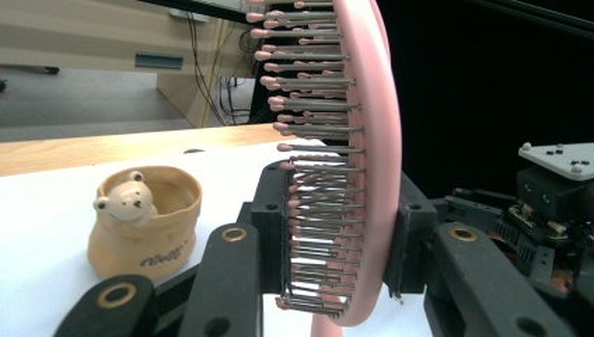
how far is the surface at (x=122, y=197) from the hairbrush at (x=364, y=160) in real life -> 17.9 centimeters.
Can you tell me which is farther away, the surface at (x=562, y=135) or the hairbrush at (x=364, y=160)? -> The surface at (x=562, y=135).
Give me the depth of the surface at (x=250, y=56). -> 167.7 centimeters.
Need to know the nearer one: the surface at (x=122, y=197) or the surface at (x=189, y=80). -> The surface at (x=122, y=197).
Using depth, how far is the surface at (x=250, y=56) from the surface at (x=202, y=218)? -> 150.0 centimeters.
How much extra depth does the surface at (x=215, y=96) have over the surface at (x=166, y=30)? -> 37.0 centimeters.
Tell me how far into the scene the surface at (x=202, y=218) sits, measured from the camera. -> 34.5 centimeters.
